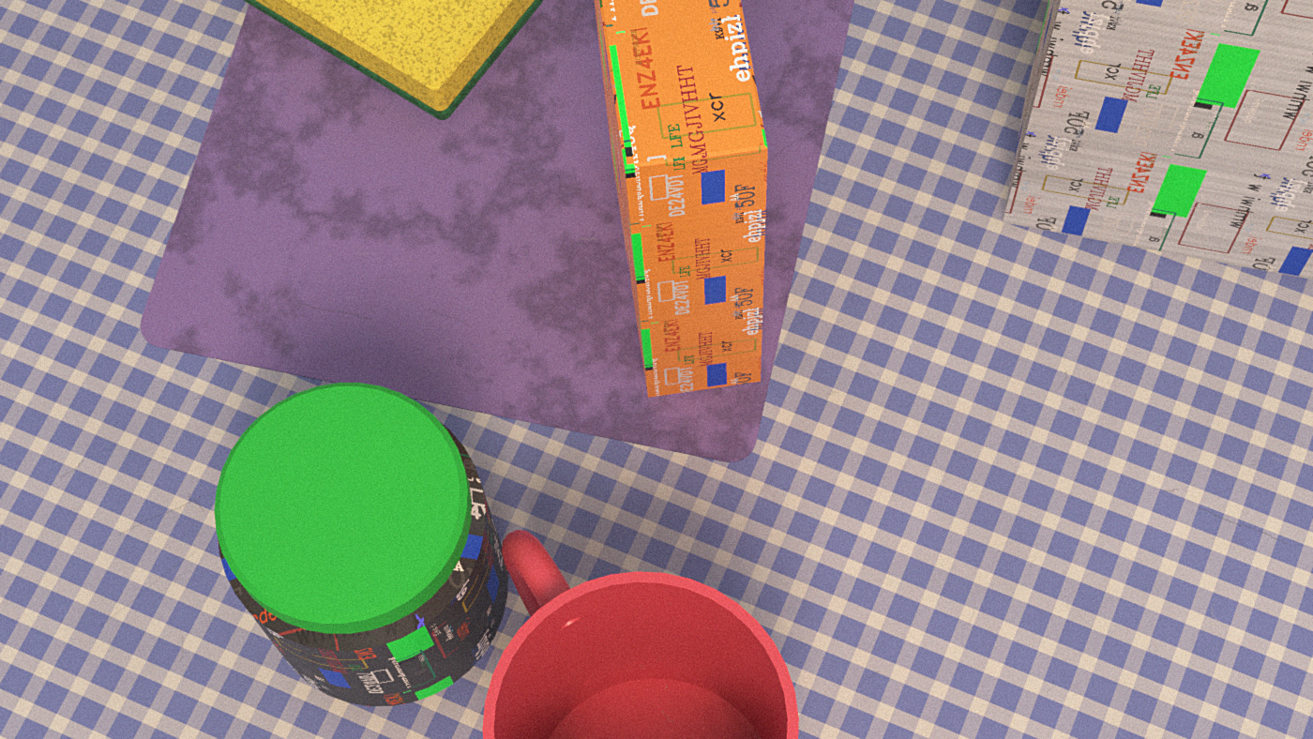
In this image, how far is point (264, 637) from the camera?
70.3 centimetres

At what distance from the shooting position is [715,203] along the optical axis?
0.60 meters

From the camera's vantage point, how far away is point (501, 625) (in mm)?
702

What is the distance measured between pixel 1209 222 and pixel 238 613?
34.7cm

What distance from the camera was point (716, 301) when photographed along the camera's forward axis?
0.66 m

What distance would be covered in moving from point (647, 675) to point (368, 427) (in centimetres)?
12.9

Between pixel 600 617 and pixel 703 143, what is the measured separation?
140 millimetres

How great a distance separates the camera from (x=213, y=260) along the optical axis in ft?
2.47

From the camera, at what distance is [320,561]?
0.61m

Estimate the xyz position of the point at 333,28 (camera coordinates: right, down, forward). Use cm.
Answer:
(-11.4, -12.1, 76.1)

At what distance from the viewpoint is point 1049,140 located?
0.69 meters

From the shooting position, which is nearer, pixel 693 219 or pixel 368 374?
pixel 693 219

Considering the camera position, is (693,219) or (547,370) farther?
(547,370)

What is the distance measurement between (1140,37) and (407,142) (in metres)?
0.27

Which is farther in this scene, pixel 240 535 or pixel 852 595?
pixel 852 595

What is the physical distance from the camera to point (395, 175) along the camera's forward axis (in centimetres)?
76.4

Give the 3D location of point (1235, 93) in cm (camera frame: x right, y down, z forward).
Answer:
(17.3, -8.2, 64.0)
